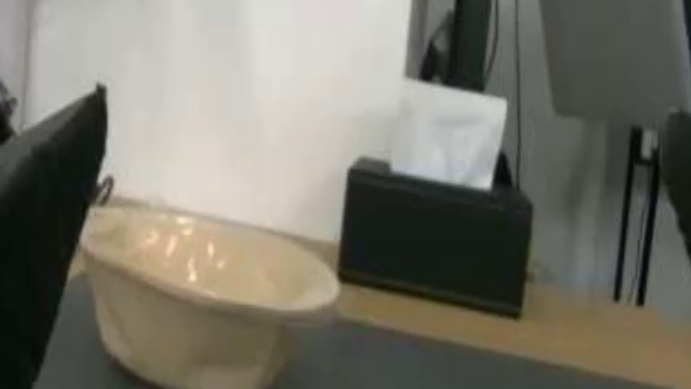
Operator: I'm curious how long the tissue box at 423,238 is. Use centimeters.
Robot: around 19.8 cm
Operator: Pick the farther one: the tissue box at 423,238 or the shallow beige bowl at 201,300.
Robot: Probably the tissue box.
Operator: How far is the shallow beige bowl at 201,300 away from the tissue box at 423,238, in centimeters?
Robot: Estimated: 38.5 cm.
